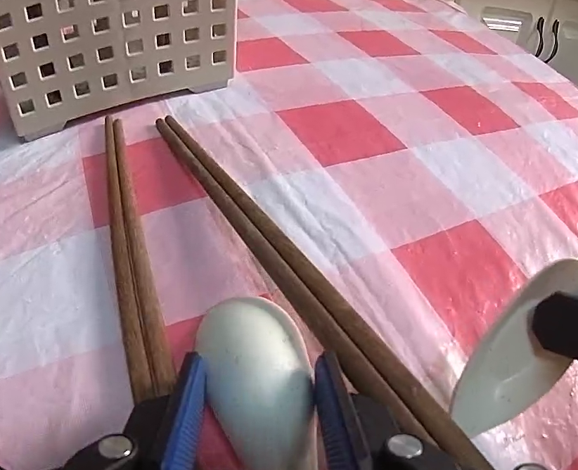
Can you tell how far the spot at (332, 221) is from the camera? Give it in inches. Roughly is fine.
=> 8
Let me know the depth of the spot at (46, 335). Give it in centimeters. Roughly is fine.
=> 14
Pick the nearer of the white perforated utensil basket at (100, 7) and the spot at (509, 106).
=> white perforated utensil basket at (100, 7)
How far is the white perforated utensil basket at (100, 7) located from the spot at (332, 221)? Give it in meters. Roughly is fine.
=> 0.16
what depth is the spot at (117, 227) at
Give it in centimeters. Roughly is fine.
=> 17
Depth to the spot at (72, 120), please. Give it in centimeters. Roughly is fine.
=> 24
